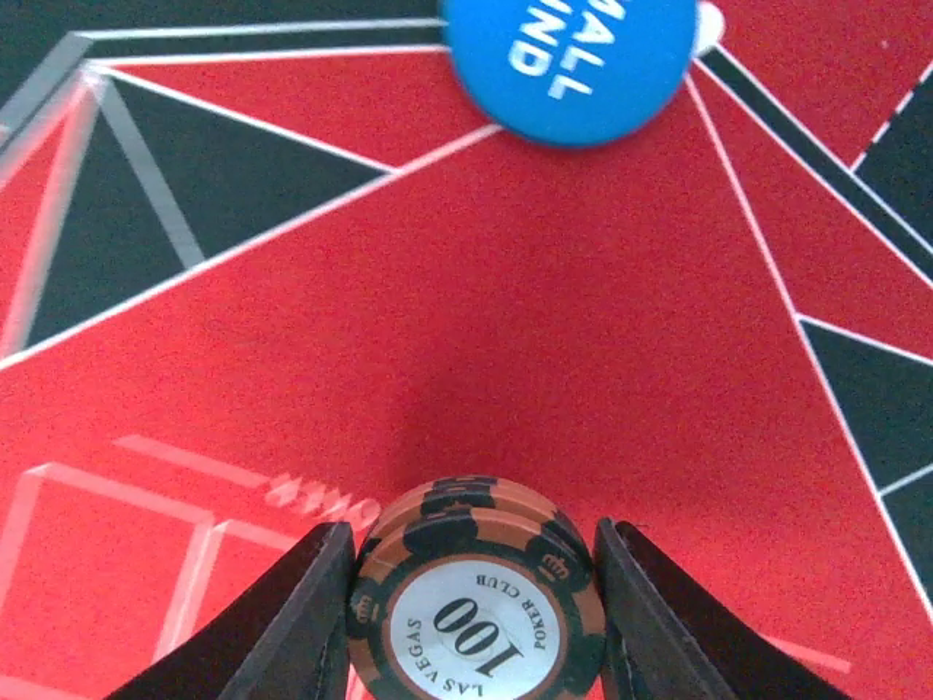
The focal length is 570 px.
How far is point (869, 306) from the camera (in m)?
0.116
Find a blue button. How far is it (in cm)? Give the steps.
Location: (575, 73)
Edges: (458, 73), (684, 73)
Size in the image = 684 - 458 = 226 px
Real size ~ 4.4 cm
Distance from the camera = focal length * real size / size in the image = 570 * 4.4 / 226 = 11.1 cm
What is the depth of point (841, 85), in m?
0.113
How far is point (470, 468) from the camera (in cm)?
11.5
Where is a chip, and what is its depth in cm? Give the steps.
Location: (474, 604)
Edges: (349, 603), (601, 603)
Size in the image = 601 - 349 = 252 px
Real size ~ 3.7 cm
Distance from the camera = focal length * real size / size in the image = 570 * 3.7 / 252 = 8.4 cm
